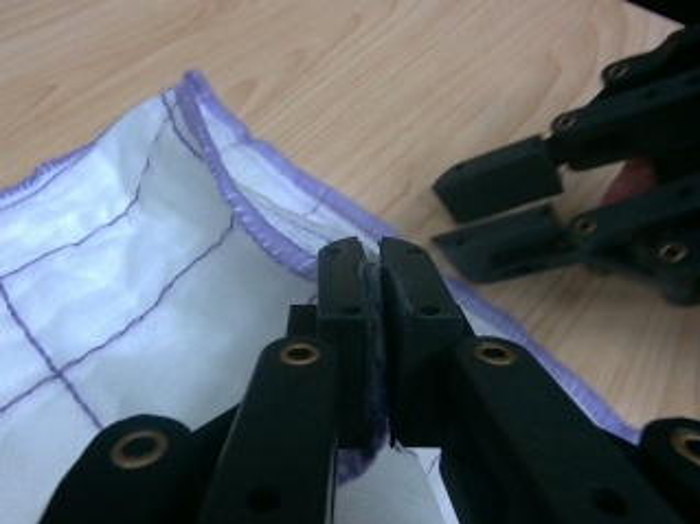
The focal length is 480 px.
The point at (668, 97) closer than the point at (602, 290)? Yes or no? Yes
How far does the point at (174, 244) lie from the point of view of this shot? Close to 0.170 metres.
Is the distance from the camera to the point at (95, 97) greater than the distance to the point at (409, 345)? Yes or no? Yes
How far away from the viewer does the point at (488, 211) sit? Somewhere near 0.181 metres.
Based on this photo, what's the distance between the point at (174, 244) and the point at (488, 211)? Approximately 0.116 metres.
